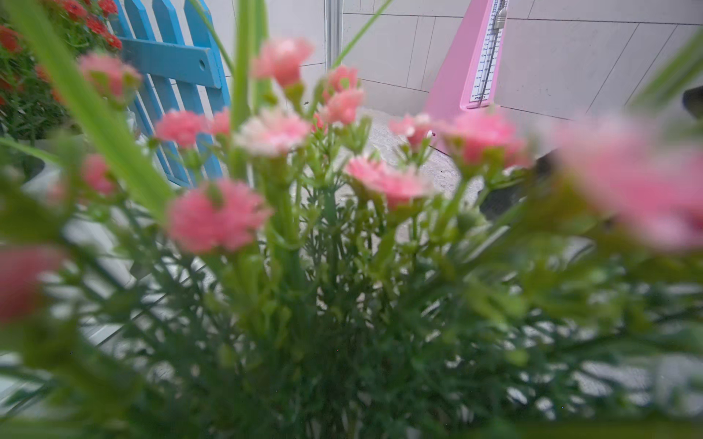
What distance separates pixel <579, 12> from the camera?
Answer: Roughly 366 millimeters
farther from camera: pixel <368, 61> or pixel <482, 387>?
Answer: Pixel <368, 61>
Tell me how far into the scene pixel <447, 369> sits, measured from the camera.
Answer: Roughly 79 millimeters
